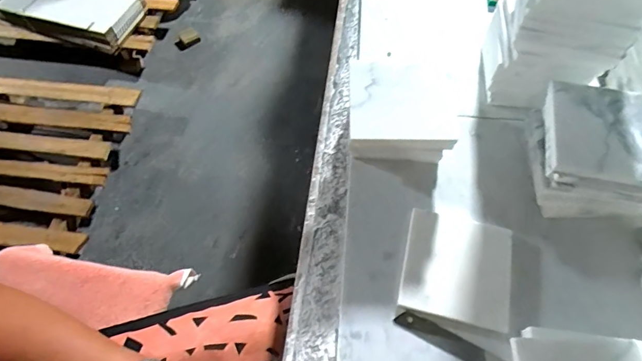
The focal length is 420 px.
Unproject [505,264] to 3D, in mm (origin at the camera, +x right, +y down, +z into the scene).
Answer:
(183, 83, 416)

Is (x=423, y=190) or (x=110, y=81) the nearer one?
(x=423, y=190)

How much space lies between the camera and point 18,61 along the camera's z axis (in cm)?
131.4

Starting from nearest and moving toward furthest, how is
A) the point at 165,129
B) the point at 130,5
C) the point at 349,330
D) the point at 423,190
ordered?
1. the point at 349,330
2. the point at 423,190
3. the point at 130,5
4. the point at 165,129

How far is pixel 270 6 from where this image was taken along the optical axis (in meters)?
1.469

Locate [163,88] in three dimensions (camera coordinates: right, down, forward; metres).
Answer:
(-0.522, -0.307, 1.368)

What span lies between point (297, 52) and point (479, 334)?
121.9 cm

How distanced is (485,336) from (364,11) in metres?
0.438

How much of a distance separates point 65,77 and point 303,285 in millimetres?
1300

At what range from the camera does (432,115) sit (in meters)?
0.415

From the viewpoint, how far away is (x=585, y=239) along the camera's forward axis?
0.431 m

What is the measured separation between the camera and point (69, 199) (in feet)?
3.716

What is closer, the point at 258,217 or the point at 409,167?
the point at 409,167

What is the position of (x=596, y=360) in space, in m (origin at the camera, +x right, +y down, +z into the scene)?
(0.222, 0.145, 0.344)

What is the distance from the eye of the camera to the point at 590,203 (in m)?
0.415

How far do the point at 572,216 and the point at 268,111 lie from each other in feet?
3.672

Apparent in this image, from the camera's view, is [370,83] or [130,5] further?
[130,5]

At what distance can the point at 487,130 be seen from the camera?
19.11 inches

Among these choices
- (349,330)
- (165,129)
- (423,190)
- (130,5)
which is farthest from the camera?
(165,129)

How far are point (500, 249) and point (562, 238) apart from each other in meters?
0.071

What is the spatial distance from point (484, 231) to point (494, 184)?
5.7 cm

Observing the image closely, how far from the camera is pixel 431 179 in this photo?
1.504 ft

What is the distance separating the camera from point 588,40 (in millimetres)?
390
